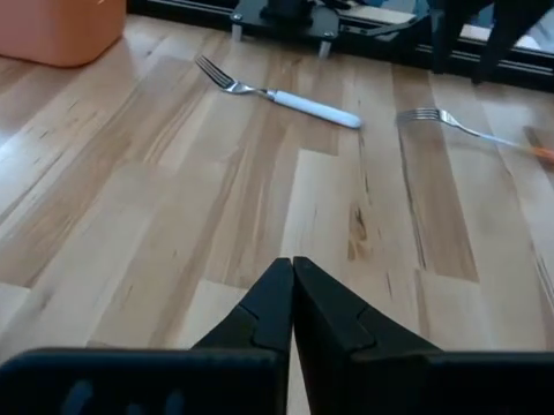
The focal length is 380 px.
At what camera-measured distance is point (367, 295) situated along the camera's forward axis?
9.04 inches

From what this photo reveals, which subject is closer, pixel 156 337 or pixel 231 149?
pixel 156 337

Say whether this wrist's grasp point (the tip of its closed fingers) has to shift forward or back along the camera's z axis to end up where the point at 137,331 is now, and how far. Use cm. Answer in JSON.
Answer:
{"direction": "forward", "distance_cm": 8.5}

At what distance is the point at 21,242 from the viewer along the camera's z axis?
22.1cm

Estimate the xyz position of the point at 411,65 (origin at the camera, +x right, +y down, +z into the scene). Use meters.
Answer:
(0.161, -0.171, 0.455)

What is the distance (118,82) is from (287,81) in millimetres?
170

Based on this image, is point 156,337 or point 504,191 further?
point 504,191

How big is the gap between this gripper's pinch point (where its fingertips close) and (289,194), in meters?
0.17

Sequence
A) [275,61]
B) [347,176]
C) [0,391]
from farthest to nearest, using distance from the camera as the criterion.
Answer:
[275,61] → [347,176] → [0,391]

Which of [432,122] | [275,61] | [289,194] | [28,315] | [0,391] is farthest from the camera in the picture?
[275,61]

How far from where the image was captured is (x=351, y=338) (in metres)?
0.06

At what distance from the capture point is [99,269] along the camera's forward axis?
8.51 inches

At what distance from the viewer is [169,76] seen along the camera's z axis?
372 millimetres

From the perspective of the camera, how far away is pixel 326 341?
71 millimetres

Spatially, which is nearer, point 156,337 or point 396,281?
point 156,337

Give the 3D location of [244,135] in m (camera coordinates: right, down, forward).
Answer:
(-0.029, -0.062, 0.323)

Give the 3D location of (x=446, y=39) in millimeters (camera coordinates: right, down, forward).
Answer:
(150, -149, 337)

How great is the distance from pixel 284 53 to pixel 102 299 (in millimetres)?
345

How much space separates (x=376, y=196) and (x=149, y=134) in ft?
0.63

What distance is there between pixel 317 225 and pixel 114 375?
234mm

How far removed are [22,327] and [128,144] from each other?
15.7 centimetres

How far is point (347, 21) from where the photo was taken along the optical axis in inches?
18.31

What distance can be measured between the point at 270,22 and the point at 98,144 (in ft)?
0.86

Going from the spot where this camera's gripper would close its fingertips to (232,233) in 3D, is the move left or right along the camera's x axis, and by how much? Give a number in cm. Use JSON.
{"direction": "left", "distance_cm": 3.5}

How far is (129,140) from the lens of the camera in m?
0.30

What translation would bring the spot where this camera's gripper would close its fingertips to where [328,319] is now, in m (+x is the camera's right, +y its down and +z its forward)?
(0.004, 0.001, -0.040)

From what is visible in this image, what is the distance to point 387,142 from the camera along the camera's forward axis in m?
0.34
